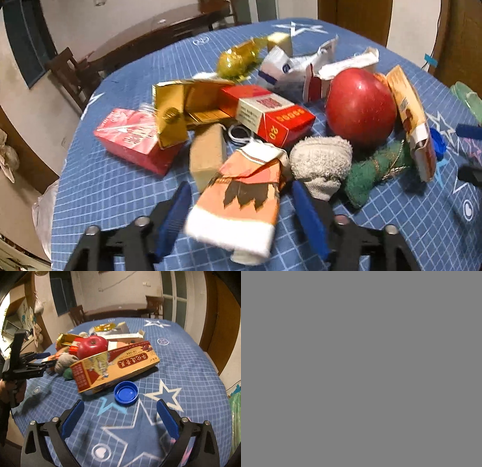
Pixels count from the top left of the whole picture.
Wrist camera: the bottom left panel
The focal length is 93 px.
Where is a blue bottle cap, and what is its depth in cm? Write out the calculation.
Location: (126, 392)
Opposite edges: (113, 393), (138, 393)
Size in the image = 138 − 113 = 25 px
Actual size ≈ 4.2 cm
Depth = focal length × actual size ÷ size in the image = 93 × 4.2 ÷ 25 = 15.6 cm
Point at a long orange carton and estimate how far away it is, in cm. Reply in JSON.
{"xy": [114, 369], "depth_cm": 16.2}
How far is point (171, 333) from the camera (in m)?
0.340
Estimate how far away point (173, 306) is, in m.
1.531
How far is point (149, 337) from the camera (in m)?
0.314
